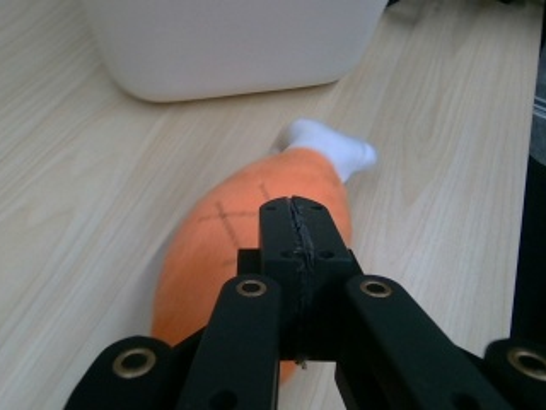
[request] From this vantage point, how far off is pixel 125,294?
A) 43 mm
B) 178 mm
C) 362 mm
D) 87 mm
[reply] B
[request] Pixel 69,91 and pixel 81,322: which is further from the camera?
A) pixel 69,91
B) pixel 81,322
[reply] A
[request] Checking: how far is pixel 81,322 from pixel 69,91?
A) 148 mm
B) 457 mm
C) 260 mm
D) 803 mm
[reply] A
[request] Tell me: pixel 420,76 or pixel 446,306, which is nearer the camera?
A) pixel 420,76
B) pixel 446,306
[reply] B
